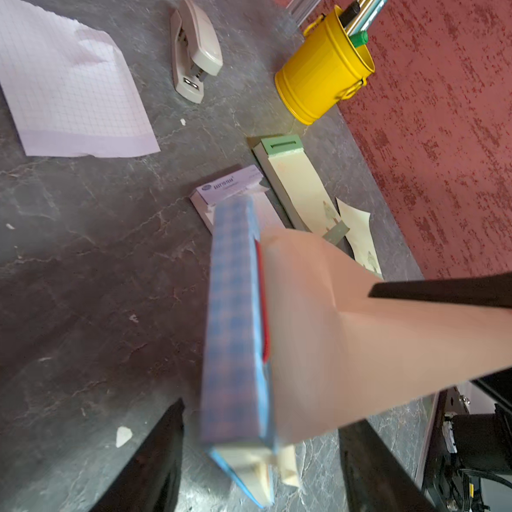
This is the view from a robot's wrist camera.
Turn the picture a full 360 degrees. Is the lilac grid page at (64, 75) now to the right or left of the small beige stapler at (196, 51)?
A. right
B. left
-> B.
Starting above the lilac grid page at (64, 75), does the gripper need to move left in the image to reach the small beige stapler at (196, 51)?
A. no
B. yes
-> A.
